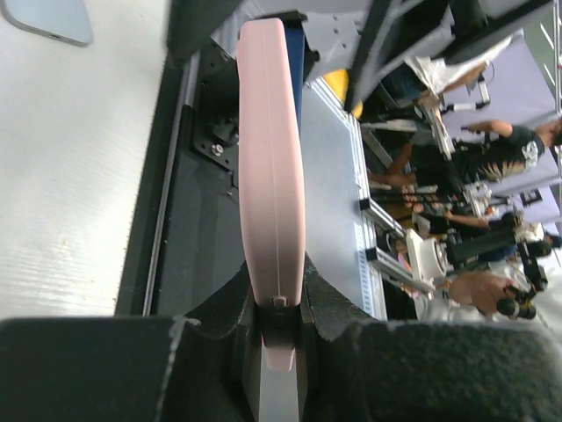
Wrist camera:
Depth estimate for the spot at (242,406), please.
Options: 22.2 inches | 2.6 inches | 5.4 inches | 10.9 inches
2.6 inches

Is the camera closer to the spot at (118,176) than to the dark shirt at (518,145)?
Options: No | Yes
Yes

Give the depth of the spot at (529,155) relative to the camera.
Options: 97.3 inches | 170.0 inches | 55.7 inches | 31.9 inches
97.3 inches

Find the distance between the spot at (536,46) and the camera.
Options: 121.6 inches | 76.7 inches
121.6 inches

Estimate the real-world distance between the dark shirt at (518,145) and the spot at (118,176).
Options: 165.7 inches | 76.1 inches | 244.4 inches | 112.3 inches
112.3 inches

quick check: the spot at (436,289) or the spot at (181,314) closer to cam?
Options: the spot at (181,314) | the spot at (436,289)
the spot at (181,314)

